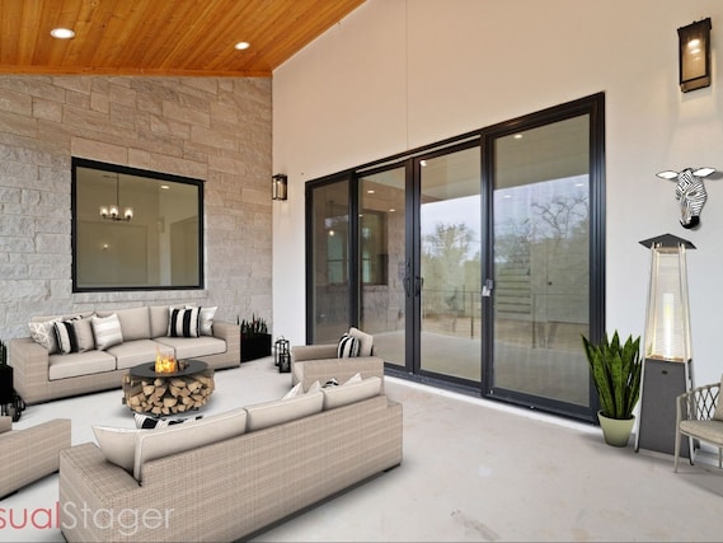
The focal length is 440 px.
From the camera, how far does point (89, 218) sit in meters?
5.67

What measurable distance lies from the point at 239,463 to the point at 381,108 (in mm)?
4742

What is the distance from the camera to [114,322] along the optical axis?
505 cm

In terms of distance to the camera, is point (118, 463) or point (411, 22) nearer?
point (118, 463)

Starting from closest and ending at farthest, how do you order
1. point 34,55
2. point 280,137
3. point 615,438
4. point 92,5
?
point 615,438 < point 92,5 < point 34,55 < point 280,137

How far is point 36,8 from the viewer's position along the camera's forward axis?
3879 mm

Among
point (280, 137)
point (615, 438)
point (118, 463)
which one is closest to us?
point (118, 463)

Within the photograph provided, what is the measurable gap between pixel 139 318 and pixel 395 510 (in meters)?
4.38

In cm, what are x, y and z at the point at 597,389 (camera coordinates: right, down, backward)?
(182, 91, -339)

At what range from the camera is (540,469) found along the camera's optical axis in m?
2.88

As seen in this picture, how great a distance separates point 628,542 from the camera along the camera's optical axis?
2.13 m

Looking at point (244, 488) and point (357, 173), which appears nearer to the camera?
point (244, 488)

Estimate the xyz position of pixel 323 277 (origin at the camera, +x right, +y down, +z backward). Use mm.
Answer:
(-585, 97, -6665)

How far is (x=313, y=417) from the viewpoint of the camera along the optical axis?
236cm

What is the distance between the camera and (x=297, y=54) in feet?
22.8

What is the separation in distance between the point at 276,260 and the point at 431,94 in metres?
3.76

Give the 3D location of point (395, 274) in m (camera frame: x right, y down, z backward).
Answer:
(0.44, 0.03, -5.60)

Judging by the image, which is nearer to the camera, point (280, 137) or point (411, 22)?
point (411, 22)

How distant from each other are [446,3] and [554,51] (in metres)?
1.56

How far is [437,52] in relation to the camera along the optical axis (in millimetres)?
4942

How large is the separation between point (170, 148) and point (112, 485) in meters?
5.56

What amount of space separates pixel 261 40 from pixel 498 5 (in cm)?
329

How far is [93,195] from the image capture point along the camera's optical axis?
5.71 m
